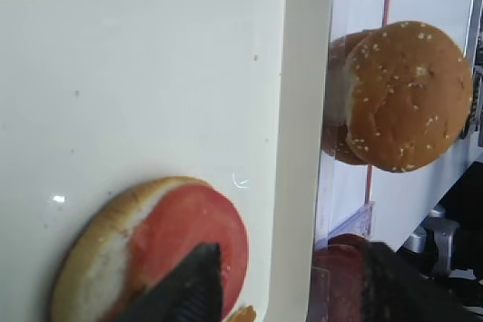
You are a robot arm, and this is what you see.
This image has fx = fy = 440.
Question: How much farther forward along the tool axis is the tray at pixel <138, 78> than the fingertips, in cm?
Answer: 6 cm

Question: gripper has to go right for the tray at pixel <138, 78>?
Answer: No

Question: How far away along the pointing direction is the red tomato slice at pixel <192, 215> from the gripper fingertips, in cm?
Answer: 5 cm

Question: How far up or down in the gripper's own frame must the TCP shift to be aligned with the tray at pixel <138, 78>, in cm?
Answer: Up: 4 cm

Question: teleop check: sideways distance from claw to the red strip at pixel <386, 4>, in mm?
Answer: Right: 89 mm

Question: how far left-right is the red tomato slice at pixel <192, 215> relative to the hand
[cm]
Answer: Left: 4 cm

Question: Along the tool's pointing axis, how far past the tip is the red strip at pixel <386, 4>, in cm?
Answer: 33 cm

